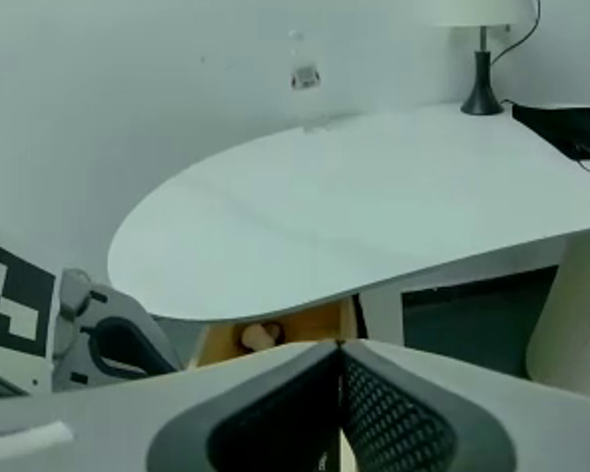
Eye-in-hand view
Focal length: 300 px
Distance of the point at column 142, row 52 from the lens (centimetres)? 69.3
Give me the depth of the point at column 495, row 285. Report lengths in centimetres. 100.5
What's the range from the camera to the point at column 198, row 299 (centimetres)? 31.8
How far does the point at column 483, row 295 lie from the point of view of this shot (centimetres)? 103.8
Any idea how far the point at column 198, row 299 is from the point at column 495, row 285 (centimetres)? 111.1
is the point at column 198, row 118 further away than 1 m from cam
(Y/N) N.
